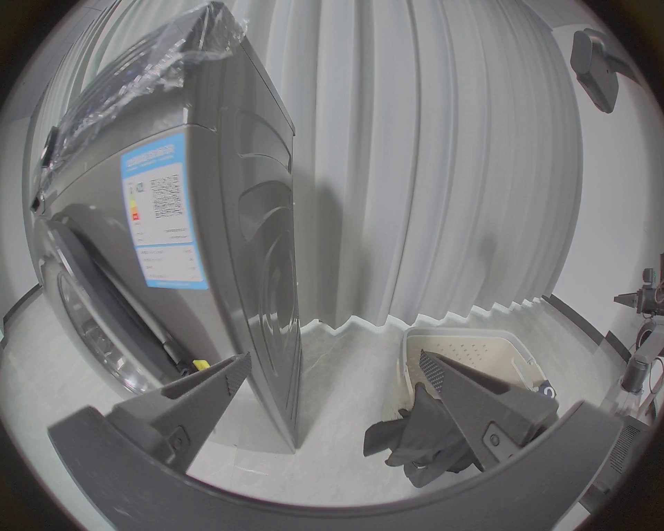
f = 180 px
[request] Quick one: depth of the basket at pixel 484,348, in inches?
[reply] Looks like 16.3 inches.
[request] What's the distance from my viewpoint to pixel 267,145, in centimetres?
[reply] Maybe 20.8 centimetres.
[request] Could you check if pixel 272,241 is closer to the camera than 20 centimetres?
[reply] no
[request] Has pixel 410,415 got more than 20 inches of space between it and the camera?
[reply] no
